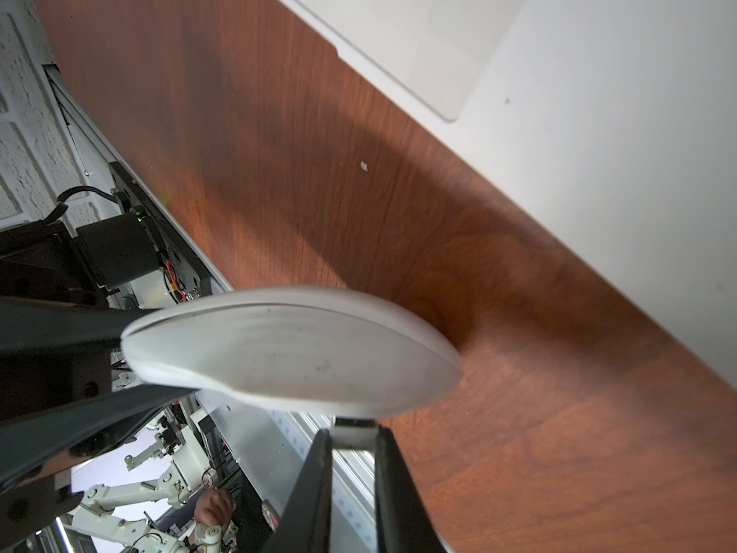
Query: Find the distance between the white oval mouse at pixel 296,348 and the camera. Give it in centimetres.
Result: 8.1
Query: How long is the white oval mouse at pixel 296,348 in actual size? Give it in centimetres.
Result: 10.1
